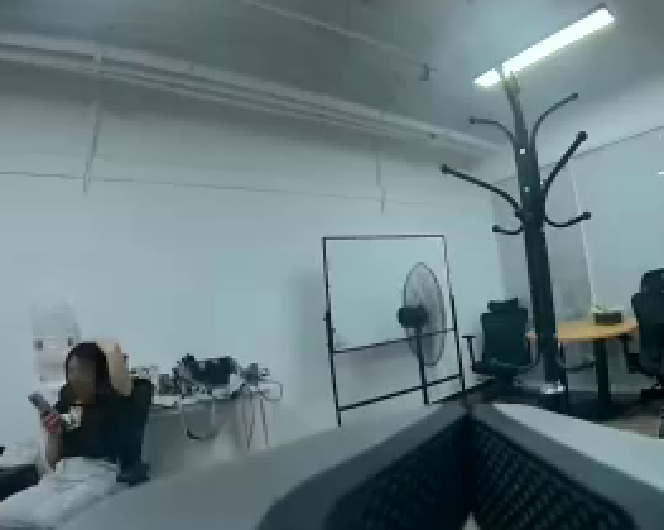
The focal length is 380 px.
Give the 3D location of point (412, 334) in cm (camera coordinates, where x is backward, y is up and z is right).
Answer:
(-287.0, -53.9, 59.5)

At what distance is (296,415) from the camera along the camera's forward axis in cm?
299.8

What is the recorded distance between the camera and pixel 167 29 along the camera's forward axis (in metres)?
2.691

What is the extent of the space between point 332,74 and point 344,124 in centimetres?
58.7

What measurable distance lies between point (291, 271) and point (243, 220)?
535 mm

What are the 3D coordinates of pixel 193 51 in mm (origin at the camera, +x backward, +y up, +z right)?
(-2770, 1590, -1158)

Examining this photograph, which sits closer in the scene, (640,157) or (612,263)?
(640,157)

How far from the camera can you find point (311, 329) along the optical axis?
3138 mm

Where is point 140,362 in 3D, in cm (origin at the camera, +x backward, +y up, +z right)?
(-256.0, -64.1, -127.9)

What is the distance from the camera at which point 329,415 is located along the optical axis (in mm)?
3119

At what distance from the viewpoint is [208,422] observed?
213.4cm

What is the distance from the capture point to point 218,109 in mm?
2975

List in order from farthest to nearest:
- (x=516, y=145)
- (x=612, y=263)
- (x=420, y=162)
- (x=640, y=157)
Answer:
1. (x=420, y=162)
2. (x=612, y=263)
3. (x=640, y=157)
4. (x=516, y=145)

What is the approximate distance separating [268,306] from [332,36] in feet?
7.347

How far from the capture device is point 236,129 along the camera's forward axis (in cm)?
302.7

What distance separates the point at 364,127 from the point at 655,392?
10.908ft

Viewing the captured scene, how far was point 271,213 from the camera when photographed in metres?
3.099

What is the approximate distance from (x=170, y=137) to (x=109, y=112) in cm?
47.4

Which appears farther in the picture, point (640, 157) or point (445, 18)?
point (445, 18)

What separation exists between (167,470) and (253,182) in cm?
214.7

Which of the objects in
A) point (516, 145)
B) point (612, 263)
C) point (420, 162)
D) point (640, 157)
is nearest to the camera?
point (516, 145)

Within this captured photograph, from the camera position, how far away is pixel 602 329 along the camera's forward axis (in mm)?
2365

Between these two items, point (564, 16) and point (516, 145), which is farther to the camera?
point (564, 16)
